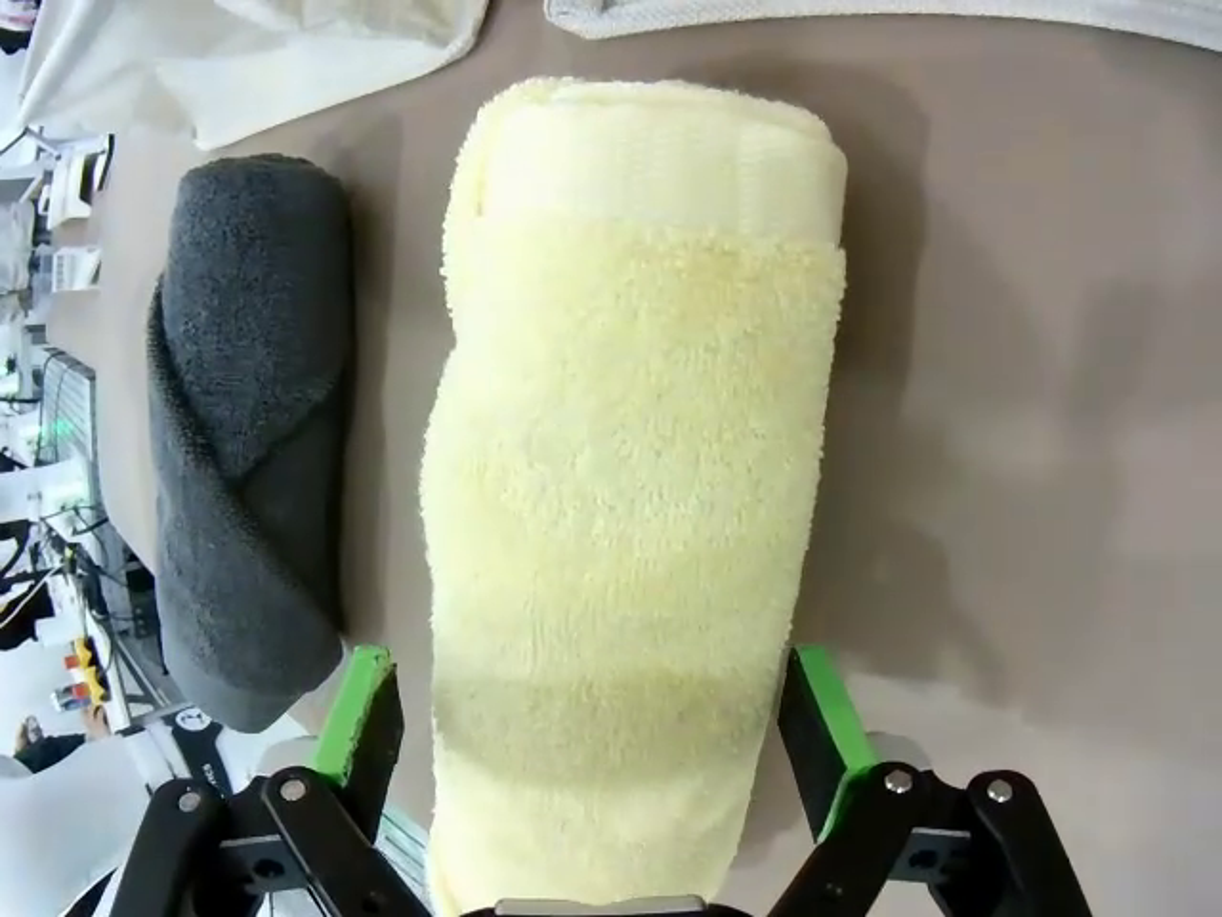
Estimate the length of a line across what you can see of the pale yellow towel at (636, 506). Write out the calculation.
Actual span ≈ 7.6 cm
Edge pixels: (421, 486), (809, 522)
Apparent span = √((809 − 421)² + (522 − 486)²) = 390 px
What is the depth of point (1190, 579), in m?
0.110
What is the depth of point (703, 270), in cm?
11.1
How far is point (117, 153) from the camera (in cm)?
48.3
